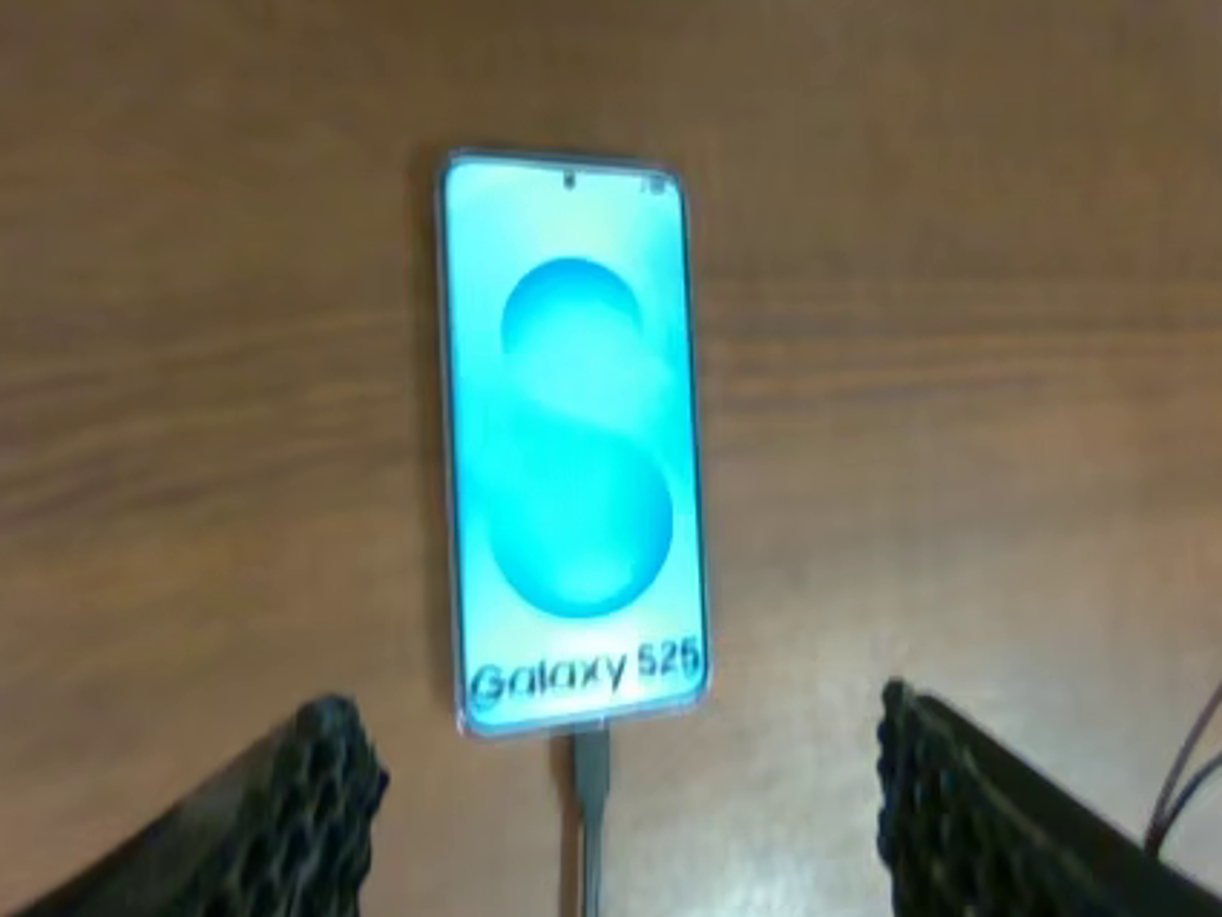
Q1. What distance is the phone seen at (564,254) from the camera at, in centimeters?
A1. about 24.5 centimeters

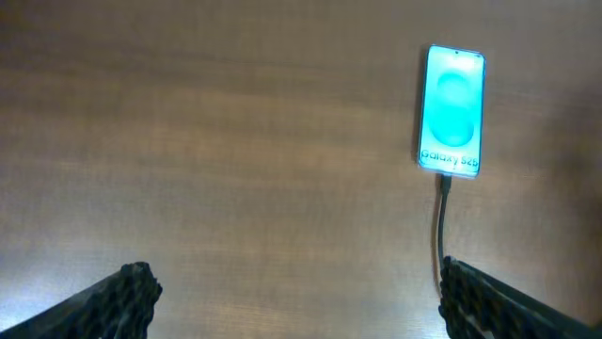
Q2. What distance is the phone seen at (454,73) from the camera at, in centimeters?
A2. about 35.0 centimeters

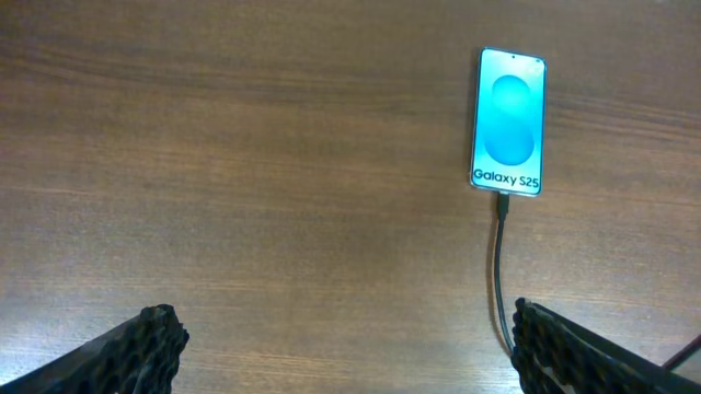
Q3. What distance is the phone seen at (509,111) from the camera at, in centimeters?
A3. about 34.7 centimeters

